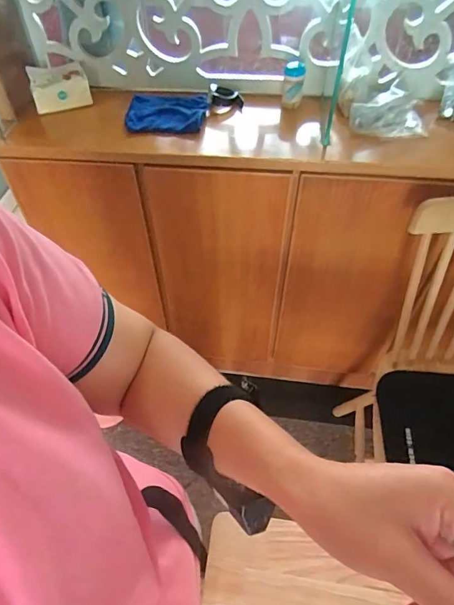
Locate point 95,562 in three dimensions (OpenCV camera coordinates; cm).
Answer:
(-8.0, 15.8, 25.2)

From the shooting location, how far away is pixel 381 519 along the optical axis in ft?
0.68

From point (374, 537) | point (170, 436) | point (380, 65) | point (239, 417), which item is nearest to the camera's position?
point (374, 537)

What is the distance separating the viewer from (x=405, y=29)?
0.85 metres

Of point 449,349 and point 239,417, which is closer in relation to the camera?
point 239,417

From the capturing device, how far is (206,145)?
1.13 m

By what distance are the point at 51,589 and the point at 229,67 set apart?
1.04 meters

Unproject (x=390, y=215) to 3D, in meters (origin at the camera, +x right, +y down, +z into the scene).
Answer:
(0.327, -0.175, 0.867)

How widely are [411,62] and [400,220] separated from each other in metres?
0.36

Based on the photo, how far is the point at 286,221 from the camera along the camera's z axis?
3.058ft

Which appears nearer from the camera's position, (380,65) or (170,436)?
(170,436)

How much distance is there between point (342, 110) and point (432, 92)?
0.22 m

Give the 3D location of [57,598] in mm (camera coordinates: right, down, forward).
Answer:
(-93, 161, 225)

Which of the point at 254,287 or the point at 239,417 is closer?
the point at 239,417

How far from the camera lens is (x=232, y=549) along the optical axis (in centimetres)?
53.9

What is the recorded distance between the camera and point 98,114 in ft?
3.19

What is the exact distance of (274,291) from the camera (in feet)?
3.51

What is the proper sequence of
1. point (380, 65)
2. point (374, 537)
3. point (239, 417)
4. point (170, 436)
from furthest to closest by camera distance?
point (380, 65) > point (170, 436) > point (239, 417) > point (374, 537)

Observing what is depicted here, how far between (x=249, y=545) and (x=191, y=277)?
0.64 m

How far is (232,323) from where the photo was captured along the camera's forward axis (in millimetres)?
1124

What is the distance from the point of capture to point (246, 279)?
1049 millimetres

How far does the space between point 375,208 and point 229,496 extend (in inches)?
27.60

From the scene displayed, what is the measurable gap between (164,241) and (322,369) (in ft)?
2.18
